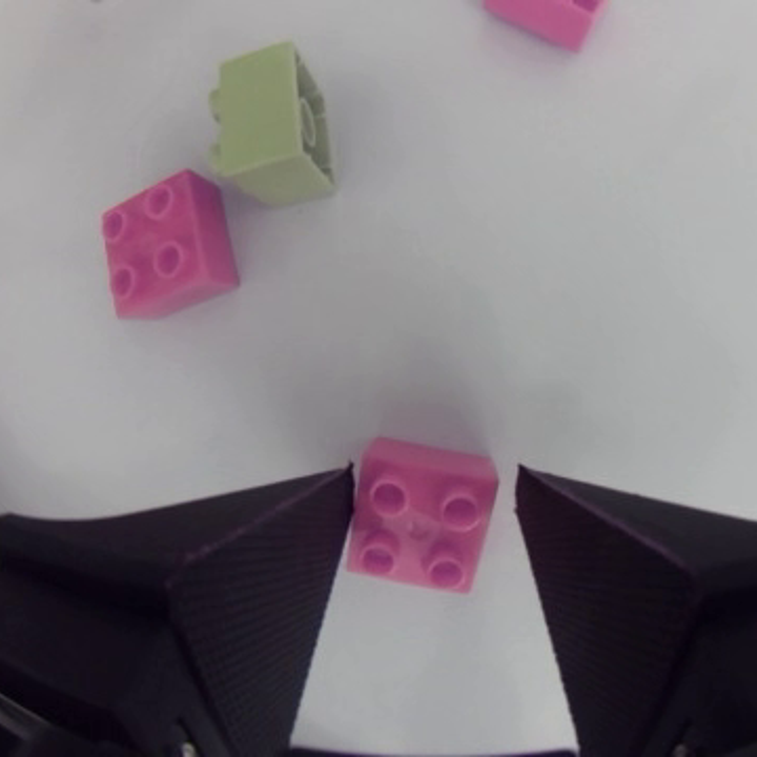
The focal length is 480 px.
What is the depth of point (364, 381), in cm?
12.3
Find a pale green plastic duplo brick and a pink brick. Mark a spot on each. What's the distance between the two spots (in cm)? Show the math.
Pale green plastic duplo brick: at (272, 150), depth ≈ 9.0 cm
Pink brick: at (425, 486), depth ≈ 10.4 cm
Offset in the image plane ≈ 7.9 cm
Depth offset = 10.4 - 9.0 = 1.4 cm
Distance = sqrt(offset in the image plane^2 + depth offset^2) = sqrt(7.9^2 + 1.4^2) = 8.0 cm
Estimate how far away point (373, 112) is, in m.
0.119
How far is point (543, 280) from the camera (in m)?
0.120
